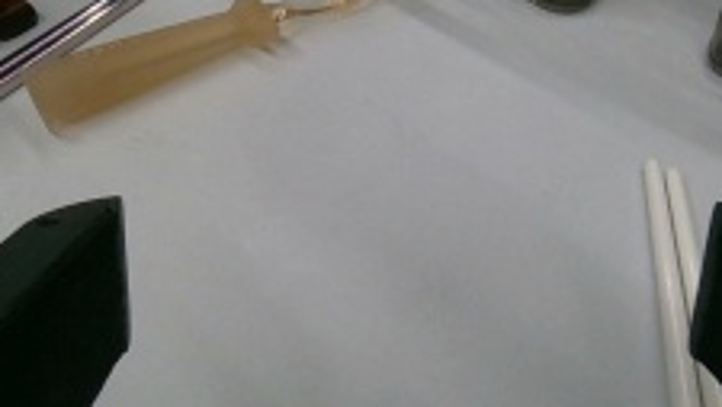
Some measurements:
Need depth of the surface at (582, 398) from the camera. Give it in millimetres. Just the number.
146
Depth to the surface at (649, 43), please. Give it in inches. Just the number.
8.5
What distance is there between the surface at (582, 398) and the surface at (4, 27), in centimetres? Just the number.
22.0
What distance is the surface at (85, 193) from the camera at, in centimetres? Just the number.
19.3
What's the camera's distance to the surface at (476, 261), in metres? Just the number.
0.170
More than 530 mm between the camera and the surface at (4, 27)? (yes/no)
No.
